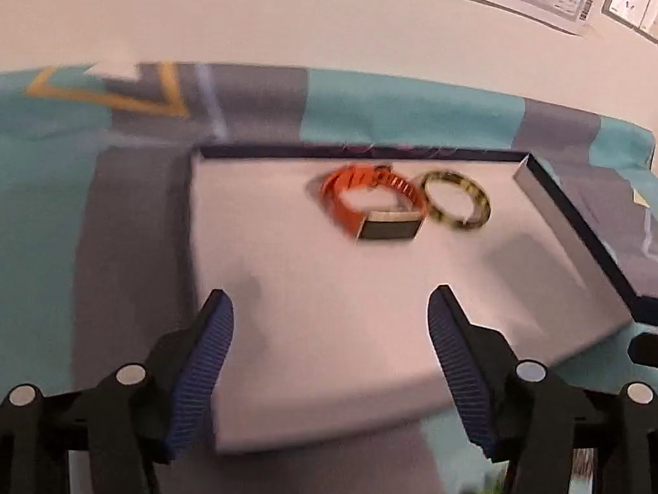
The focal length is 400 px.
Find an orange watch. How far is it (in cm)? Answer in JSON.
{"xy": [360, 223], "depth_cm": 24.3}
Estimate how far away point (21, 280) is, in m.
0.173
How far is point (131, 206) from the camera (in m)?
0.231
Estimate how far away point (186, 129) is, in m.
0.320
